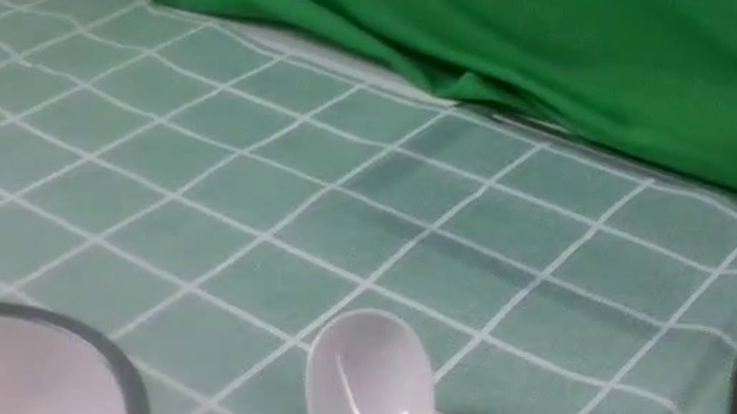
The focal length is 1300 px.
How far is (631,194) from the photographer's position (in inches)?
19.69

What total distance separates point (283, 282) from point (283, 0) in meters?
0.205

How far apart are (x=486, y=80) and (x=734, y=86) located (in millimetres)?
113

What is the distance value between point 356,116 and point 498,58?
0.223 ft

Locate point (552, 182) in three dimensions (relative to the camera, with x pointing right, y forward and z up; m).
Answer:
(0.072, 0.507, 0.010)

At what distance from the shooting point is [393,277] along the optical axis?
1.507ft

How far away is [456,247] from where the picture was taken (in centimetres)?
47.3

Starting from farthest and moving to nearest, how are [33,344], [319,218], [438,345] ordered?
[319,218]
[438,345]
[33,344]

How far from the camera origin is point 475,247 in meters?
0.473

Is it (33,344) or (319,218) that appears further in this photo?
(319,218)

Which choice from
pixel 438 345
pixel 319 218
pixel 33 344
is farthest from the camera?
pixel 319 218

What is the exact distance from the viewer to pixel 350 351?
15.36 inches

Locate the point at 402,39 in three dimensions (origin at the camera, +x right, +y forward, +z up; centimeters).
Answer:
(1.5, 59.1, 7.7)

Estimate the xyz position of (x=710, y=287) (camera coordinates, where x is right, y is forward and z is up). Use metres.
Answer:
(0.118, 0.447, -0.028)

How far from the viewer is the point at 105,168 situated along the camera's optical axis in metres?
0.524

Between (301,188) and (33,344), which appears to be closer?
(33,344)

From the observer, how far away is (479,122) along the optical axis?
549 mm

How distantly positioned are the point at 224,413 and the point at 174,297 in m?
0.063

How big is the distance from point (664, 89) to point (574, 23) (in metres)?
0.048

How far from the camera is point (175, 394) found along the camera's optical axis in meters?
0.411

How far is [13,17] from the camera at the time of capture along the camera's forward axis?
0.643m

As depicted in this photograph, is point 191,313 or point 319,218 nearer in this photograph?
point 191,313

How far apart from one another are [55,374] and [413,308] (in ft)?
0.439
